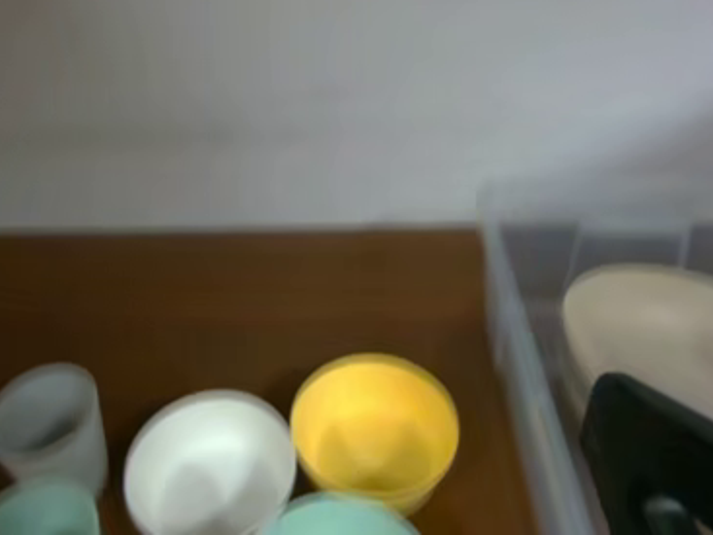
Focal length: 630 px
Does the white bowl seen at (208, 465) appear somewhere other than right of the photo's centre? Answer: yes
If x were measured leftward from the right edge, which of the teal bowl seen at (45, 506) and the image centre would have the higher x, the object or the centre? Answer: the object
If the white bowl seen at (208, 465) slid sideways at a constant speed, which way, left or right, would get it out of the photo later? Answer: right
